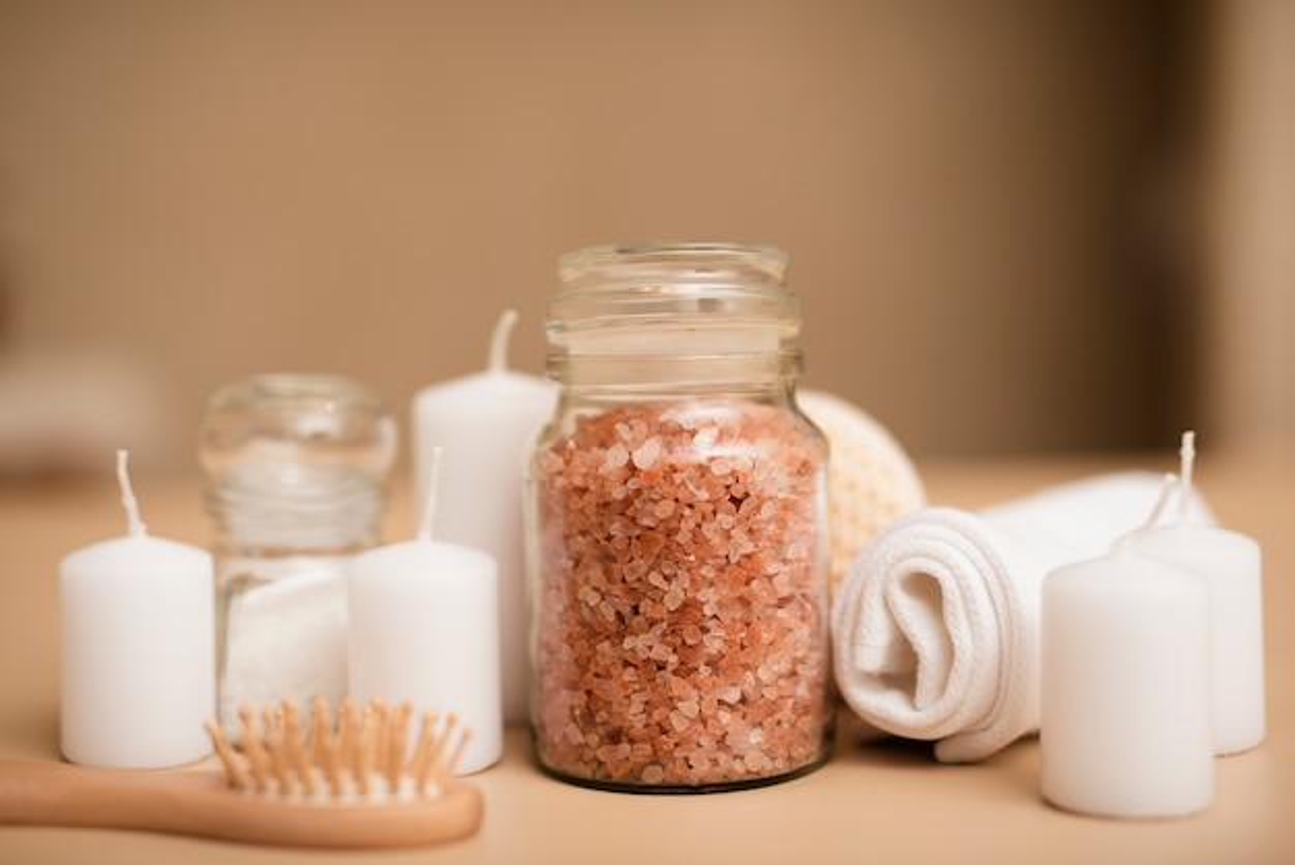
> Does the glass jar with bath salt seen at (677, 526) fall at a range of less than 20 cm from the camera?
no
> Give me the direct distance from the brush bristles seen at (342, 752) to the jar neck seen at (677, 371).
roughly 13.6 cm
> How far off is the glass jar with bath salt seen at (677, 526) from the rolled white towel seen at (969, 609)?
roughly 8.2 cm
> What depth would a depth sensor at the camera report for the jar neck seen at (677, 371)?
roughly 57.7 cm
